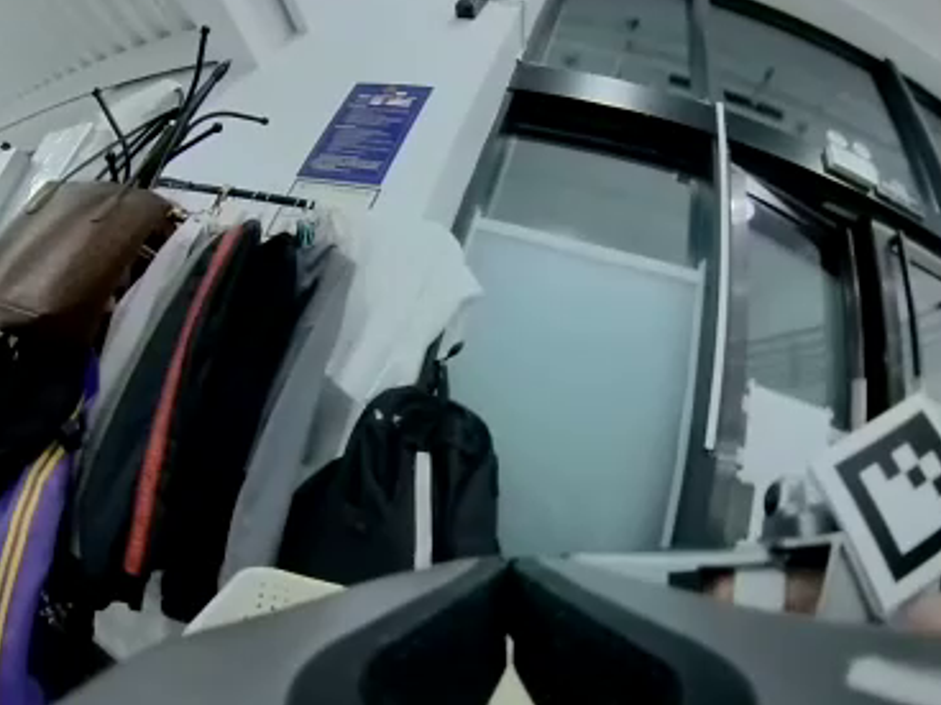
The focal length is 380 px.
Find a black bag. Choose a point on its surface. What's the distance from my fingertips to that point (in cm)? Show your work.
Where the fingertips would meet: at (526, 543), depth: about 11.0 cm
Black bag: at (354, 530), depth: about 45.9 cm
Forward = object depth - fingertip depth = 45.9 - 11.0 = 34.9 cm
Right of the fingertips: about -19.6 cm
Down from the fingertips: about 15.8 cm
Distance = sqrt(forward^2 + right^2 + down^2) = sqrt(34.9^2 + (-19.6)^2 + 15.8^2) = 43.0 cm
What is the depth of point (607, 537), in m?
1.098
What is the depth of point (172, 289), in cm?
55.1
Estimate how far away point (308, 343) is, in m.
0.599
